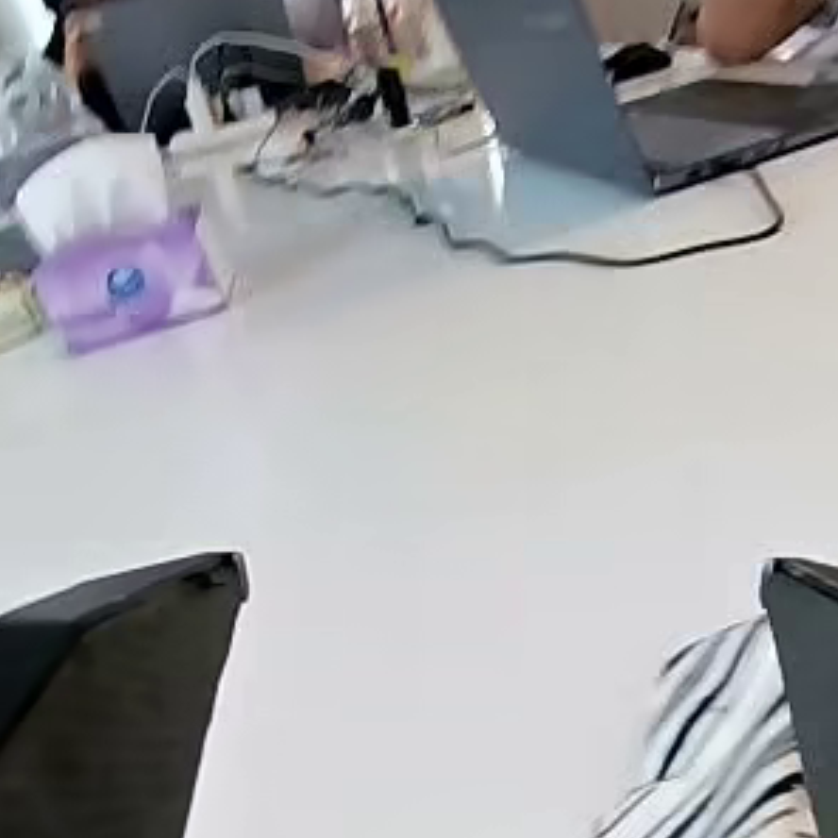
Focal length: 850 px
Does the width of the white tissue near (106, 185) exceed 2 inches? Yes.
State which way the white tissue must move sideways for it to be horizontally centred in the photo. right
